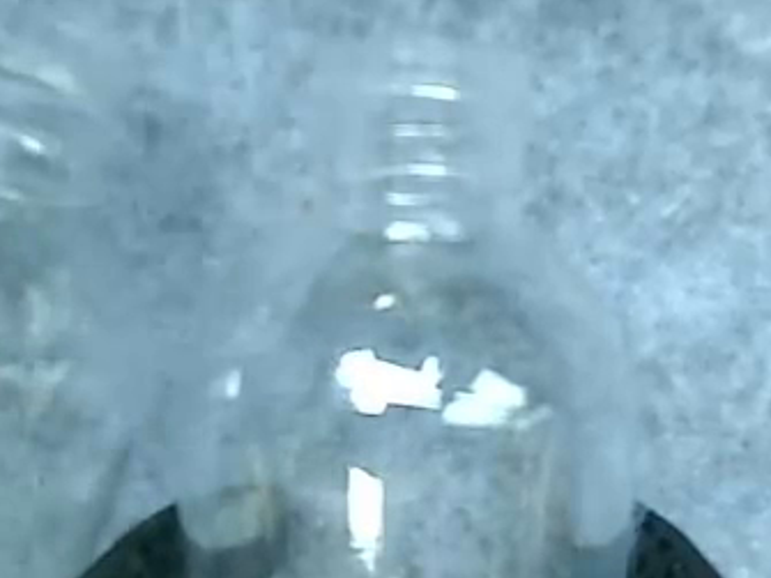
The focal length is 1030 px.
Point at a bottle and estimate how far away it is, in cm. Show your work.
Position in the image: (410, 510)
Edges: (215, 447), (631, 447)
Size in pixels = 631 - 215 = 416 px
Real size: about 4.6 cm
Depth = focal length * real size / size in pixels = 1030 * 4.6 / 416 = 11.4 cm
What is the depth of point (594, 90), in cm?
10.3
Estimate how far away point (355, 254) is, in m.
0.11
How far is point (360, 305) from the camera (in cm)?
11.0
